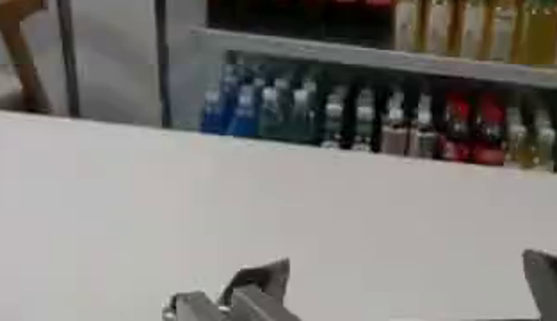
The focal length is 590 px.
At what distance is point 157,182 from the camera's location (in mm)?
563

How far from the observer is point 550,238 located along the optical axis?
47.7 centimetres

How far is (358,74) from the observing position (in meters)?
1.57

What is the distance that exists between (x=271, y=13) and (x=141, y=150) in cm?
81.8

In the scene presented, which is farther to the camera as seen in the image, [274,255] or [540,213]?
[540,213]

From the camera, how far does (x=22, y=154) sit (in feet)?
2.01

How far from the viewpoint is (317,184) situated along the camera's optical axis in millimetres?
566

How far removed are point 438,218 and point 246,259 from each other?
172 mm

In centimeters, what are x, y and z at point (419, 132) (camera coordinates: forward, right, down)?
(133.1, 32.5, -6.4)

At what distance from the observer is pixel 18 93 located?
1699 millimetres

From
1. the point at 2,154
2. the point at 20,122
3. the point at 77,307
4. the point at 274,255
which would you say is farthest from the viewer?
the point at 20,122

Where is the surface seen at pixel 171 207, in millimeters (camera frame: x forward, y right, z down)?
(522, -86, 39)

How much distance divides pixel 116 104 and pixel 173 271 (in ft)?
6.12

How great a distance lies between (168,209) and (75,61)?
1816 millimetres

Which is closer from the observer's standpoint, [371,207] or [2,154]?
[371,207]

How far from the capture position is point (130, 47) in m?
2.11

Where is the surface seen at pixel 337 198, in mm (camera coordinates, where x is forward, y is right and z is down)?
(539, 55, 35)

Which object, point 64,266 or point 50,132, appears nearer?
point 64,266

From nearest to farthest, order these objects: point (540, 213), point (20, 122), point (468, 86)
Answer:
1. point (540, 213)
2. point (20, 122)
3. point (468, 86)

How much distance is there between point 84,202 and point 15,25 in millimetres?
1215

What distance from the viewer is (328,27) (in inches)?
52.98

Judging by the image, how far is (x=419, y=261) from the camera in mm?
448

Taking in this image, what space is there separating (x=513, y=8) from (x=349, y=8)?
1.189ft
